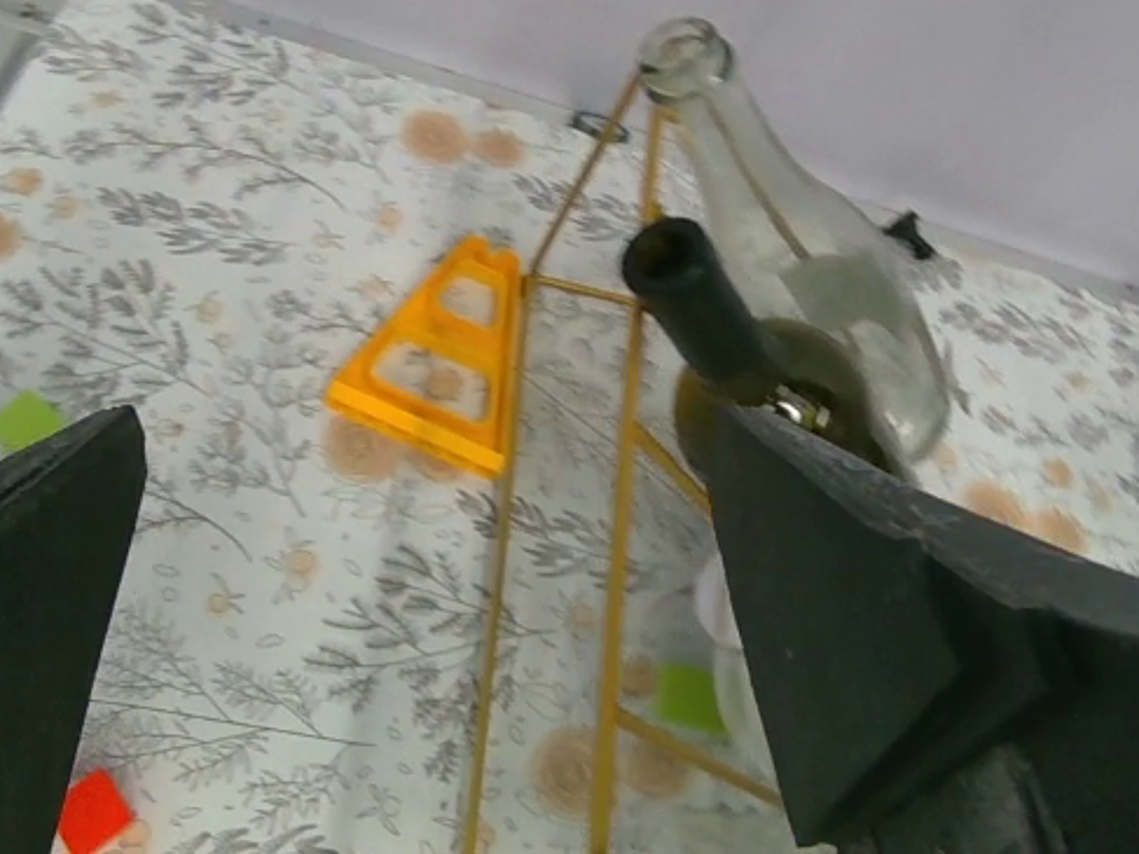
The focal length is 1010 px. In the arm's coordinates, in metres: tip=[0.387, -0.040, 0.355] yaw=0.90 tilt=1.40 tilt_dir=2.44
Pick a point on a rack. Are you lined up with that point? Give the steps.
Rack: pixel (623, 504)
Going straight down, the gripper lands at: (272, 728)
Gap right in the image ≈ 0.097 m
Gap up in the image ≈ 0.049 m
Image right, in the arm's axes = (cos(yaw), sin(yaw)) = (cos(0.90), sin(0.90)) = (0.622, 0.783)
Image up, in the arm's axes = (-sin(yaw), cos(yaw)) = (-0.783, 0.622)
Move = gap right × image right + gap up × image up = 0.097 × (0.622, 0.783) + 0.049 × (-0.783, 0.622) = (0.022, 0.106) m
Goal = tip + move = (0.387, -0.040) + (0.022, 0.106) = (0.409, 0.066) m
Distance to move = √(0.022² + 0.106²) = 0.108 m
Lined up (within 0.02 m)? 0.108 ≥ 0.02, so no
